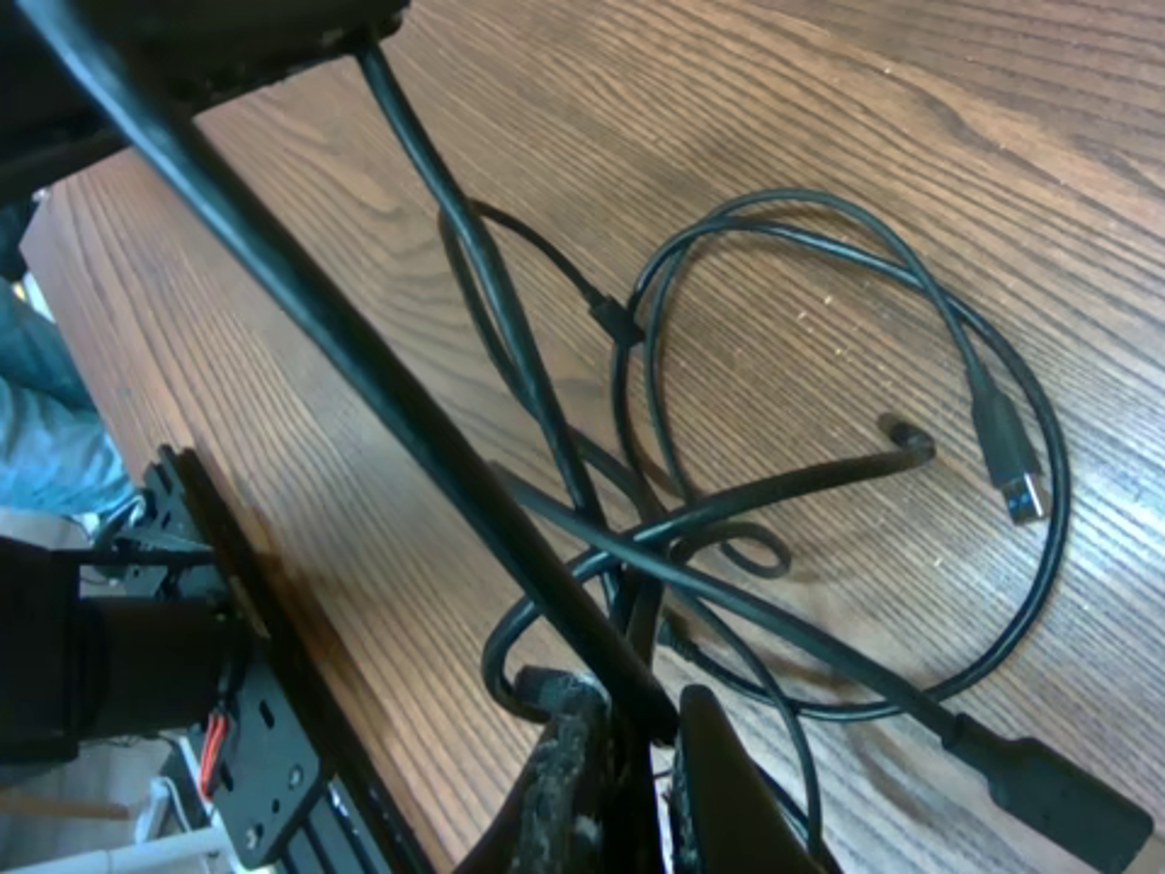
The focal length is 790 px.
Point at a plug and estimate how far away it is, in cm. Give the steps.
Location: (1064, 802)
Endpoints: (1036, 828), (1077, 765)
Apparent span = sqrt((1077 - 1036)^2 + (828 - 765)^2) = 75 px
True span ≈ 2.1 cm
Distance = focal length * true span / apparent span = 790 * 2.1 / 75 = 22.1 cm
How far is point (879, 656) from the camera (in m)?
0.25
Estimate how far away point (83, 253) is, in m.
0.63
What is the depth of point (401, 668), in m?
0.36
